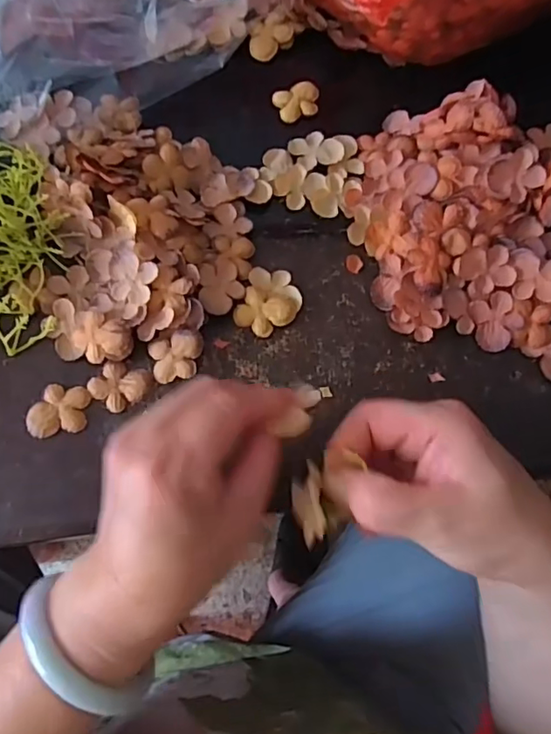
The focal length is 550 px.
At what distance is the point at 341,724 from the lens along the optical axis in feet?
1.082

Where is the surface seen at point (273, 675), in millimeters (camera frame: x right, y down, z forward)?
(-1, 218, 397)

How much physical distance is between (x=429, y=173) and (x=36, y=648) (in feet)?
1.147

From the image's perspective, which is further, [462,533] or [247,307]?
[247,307]

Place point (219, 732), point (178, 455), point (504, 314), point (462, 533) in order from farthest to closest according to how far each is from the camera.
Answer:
1. point (504, 314)
2. point (219, 732)
3. point (462, 533)
4. point (178, 455)

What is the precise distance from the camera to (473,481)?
0.810 feet

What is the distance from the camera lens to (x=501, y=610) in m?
0.289

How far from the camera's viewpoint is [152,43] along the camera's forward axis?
0.395 metres

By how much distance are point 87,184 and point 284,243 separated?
0.436 ft

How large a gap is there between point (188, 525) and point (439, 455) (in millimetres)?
117

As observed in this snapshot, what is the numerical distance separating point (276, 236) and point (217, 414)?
0.607ft

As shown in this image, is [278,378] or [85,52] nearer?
[278,378]

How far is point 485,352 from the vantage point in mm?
363

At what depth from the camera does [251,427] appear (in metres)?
0.252

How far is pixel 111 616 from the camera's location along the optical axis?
0.240m

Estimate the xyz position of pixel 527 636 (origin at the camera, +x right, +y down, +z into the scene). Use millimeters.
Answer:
(125, 134, 280)

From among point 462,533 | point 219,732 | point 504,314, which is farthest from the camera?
point 504,314

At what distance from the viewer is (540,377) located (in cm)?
35.9

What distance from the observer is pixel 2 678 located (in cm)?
24.6

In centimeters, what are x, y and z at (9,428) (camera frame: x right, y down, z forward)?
(-15.9, 3.7, 32.8)

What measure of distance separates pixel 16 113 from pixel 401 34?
0.290 m

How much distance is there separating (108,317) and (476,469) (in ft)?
0.744

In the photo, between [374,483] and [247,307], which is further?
[247,307]
